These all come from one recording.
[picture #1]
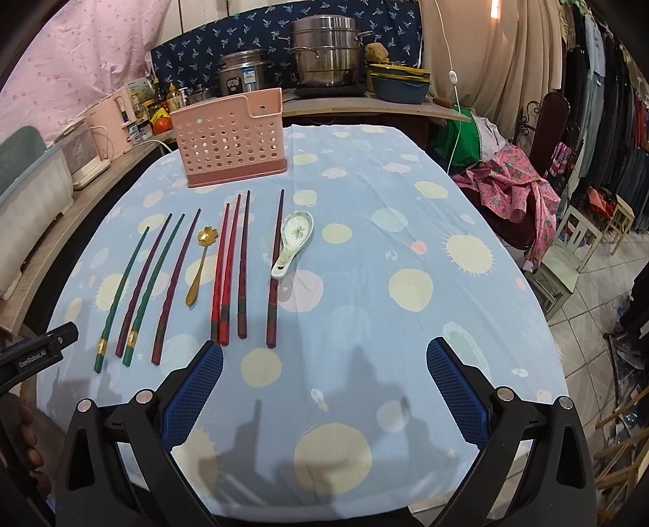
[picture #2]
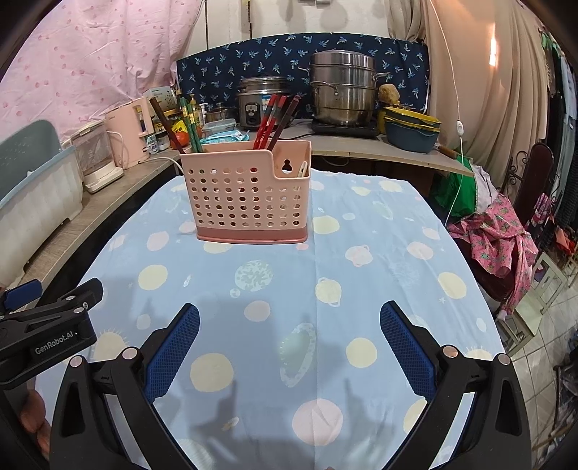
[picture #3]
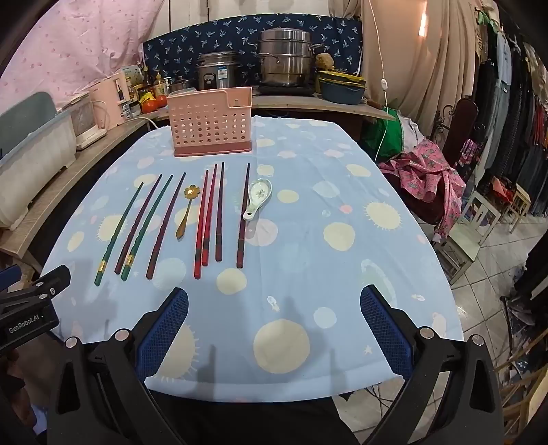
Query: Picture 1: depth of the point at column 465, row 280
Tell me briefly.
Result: Approximately 23.4 cm.
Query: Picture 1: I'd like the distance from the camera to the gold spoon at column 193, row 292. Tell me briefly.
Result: The camera is 23.3 cm from the gold spoon at column 193, row 292.
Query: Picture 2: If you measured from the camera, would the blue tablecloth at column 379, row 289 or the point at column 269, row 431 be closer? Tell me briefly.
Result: The point at column 269, row 431 sits closer.
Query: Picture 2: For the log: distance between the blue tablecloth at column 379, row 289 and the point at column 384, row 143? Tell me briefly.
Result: Roughly 71.9 cm.
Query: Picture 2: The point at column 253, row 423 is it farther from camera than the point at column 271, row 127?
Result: No
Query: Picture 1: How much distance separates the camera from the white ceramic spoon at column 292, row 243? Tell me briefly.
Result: Depth: 27.5 cm.
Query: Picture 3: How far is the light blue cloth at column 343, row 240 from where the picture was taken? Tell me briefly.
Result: Estimated at 27.4 cm.
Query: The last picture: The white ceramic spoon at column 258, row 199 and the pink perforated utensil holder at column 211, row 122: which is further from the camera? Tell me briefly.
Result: My answer is the pink perforated utensil holder.
